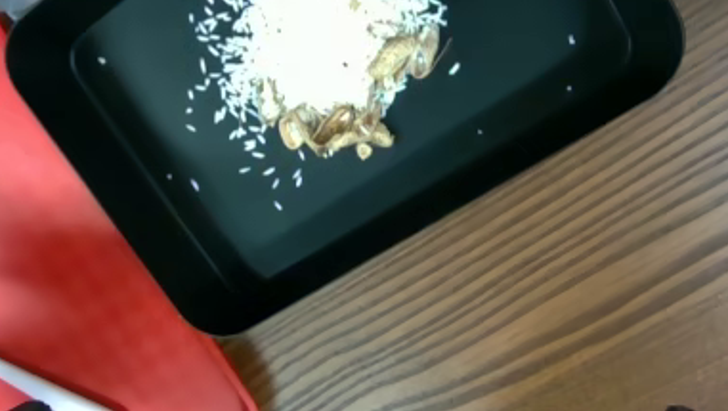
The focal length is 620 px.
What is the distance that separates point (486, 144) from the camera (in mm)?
314

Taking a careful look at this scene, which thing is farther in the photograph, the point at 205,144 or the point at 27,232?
the point at 27,232

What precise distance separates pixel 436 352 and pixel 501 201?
0.310 ft

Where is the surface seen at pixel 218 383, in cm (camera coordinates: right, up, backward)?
(-8.7, -10.7, -37.1)

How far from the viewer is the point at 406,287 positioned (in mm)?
343

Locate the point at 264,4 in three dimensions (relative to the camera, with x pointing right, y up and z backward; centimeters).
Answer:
(-4.9, 9.9, -30.6)

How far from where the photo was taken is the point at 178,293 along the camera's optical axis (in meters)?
0.325

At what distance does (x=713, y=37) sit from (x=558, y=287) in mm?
143

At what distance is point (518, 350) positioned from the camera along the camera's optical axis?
345 millimetres

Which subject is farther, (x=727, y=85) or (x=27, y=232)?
(x=27, y=232)

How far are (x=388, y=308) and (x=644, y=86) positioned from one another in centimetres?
17.2

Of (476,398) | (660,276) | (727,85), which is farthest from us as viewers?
(476,398)

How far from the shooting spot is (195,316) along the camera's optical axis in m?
0.324

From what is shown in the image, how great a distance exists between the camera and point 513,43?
300 millimetres

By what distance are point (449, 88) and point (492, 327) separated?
0.133 metres

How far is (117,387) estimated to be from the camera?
1.248 ft

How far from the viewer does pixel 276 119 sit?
1.053 ft

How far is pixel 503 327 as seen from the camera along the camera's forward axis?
342 millimetres

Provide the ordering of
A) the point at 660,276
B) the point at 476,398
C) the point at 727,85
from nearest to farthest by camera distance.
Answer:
the point at 727,85 < the point at 660,276 < the point at 476,398

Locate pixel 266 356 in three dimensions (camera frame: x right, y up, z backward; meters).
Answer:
(-0.057, -0.089, -0.365)

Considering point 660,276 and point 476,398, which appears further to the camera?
point 476,398

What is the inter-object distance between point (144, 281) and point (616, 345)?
267mm

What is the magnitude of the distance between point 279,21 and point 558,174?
0.524 feet
